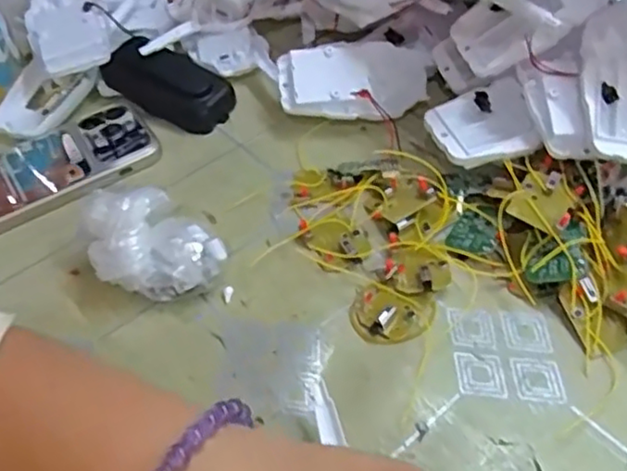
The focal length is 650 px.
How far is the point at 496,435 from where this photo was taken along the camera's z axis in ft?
1.067

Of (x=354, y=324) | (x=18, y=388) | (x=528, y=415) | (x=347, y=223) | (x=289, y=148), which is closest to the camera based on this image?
(x=18, y=388)

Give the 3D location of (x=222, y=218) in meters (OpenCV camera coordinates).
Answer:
(-0.061, -0.012, 0.445)

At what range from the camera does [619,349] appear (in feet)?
1.144

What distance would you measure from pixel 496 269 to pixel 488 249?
0.043ft

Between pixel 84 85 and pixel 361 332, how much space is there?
0.308m

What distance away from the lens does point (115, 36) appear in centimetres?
54.9

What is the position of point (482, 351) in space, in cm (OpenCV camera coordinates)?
(9.4, 6.4, 35.7)

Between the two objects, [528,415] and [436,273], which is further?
[436,273]

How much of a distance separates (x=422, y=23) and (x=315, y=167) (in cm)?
16.8

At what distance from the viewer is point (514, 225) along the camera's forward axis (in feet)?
1.317

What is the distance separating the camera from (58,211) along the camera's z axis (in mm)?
460

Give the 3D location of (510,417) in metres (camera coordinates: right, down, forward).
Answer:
(0.101, 0.093, 0.331)

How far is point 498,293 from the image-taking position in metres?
0.379

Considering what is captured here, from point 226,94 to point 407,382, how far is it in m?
0.278

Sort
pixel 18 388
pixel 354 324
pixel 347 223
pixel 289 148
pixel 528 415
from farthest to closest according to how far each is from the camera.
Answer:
pixel 289 148, pixel 347 223, pixel 354 324, pixel 528 415, pixel 18 388

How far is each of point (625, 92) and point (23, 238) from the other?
401 mm

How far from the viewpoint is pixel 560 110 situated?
0.393 meters

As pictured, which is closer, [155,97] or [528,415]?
[528,415]

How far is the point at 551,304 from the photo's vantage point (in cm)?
37.2

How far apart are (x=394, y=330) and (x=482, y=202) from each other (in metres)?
0.116

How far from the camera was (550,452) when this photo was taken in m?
0.316

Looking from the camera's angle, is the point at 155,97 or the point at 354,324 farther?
the point at 155,97
